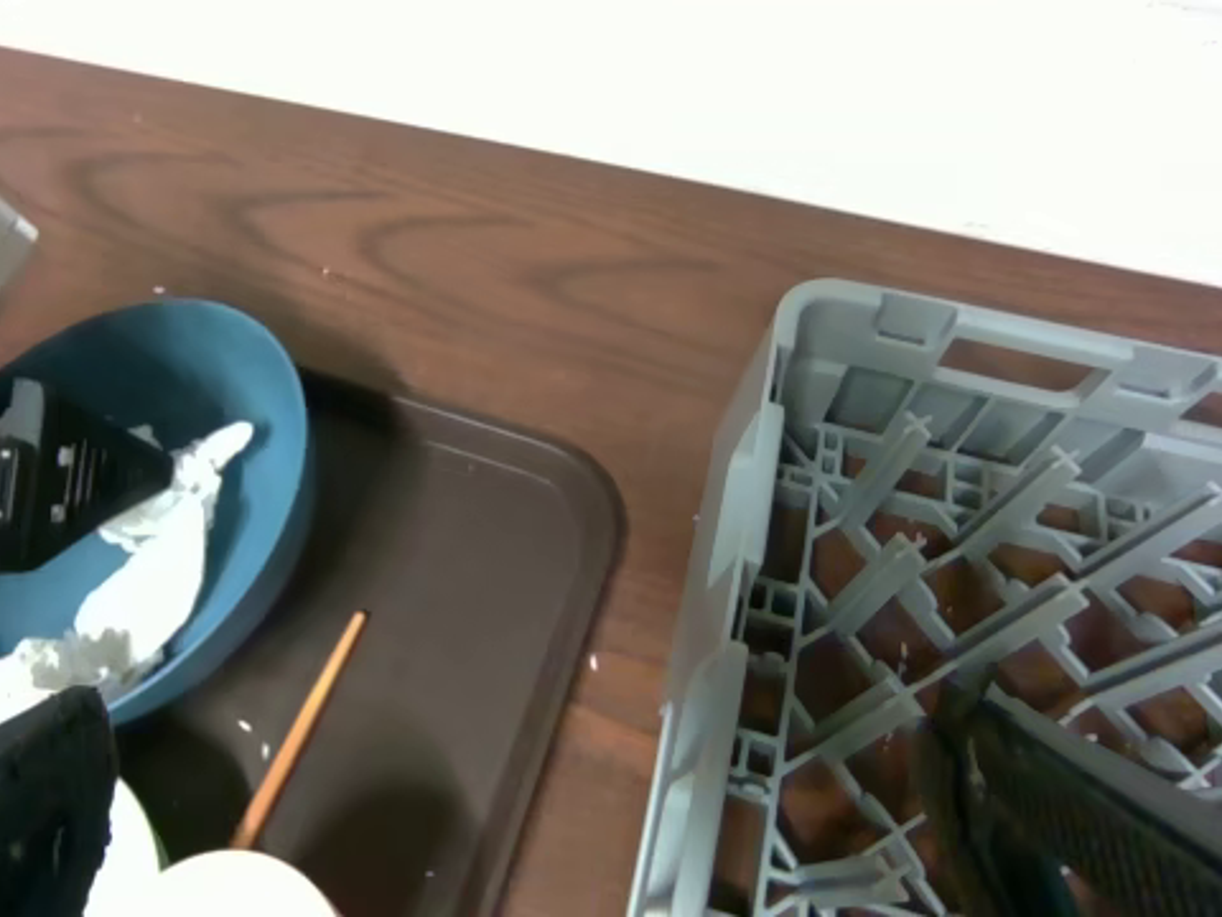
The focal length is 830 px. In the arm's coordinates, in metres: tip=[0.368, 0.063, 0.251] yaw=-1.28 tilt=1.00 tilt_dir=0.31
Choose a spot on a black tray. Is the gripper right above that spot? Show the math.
Black tray: at (467, 533)
Going straight down, the gripper lands at: (524, 912)
Error right in the image ~ -0.026 m
Error up in the image ~ 0.157 m
Image right, in the arm's axes = (cos(yaw), sin(yaw)) = (cos(-1.28), sin(-1.28)) = (0.287, -0.958)
Image up, in the arm's axes = (-sin(yaw), cos(yaw)) = (0.958, 0.287)
Move = error right * image right + error up * image up = -0.026 * (0.287, -0.958) + 0.157 * (0.958, 0.287) = (0.143, 0.070) m
New position = tip + move = (0.368, 0.063) + (0.143, 0.070) = (0.511, 0.133) m
Distance to move = sqrt(0.143**2 + 0.070**2) = 0.159 m
Lined up (within 0.02 m)? 0.159 >= 0.02, so no
